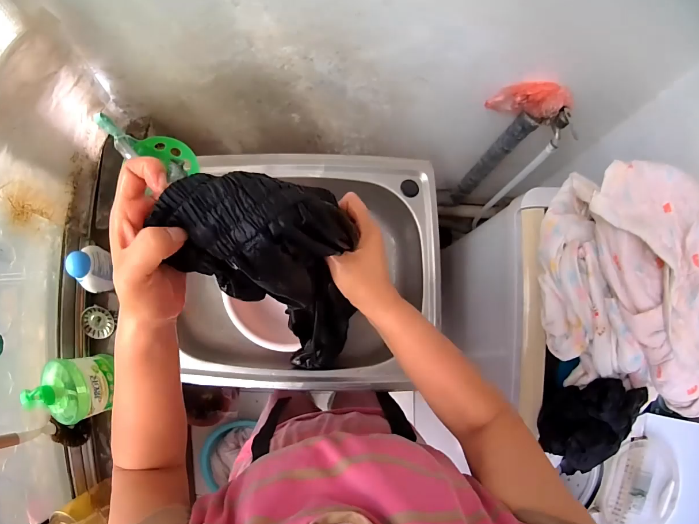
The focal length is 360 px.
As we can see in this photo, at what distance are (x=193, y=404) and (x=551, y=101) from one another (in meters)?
1.403

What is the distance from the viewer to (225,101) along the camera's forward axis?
698 mm

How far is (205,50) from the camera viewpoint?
1.728 feet

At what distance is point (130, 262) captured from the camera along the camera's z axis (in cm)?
18.7

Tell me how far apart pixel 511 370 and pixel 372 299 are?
1.268ft

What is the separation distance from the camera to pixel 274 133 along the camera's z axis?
87.0 centimetres

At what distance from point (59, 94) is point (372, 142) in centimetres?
77.6

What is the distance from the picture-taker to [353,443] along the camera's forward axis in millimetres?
314

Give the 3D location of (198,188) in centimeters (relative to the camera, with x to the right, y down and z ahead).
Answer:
(-9.5, -4.8, 21.0)

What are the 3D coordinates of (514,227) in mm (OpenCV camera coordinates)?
(315, -66, 620)

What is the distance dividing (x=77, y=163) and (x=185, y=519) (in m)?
0.679

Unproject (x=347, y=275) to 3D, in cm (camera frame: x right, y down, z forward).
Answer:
(-0.2, 1.3, 33.9)

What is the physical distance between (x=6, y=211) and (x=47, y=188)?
0.376 feet

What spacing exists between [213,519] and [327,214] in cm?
27.6

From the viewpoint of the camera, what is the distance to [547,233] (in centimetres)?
52.9

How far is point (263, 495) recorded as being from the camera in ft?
0.847

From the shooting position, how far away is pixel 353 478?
26.9 cm

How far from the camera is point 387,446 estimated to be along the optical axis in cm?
31.6
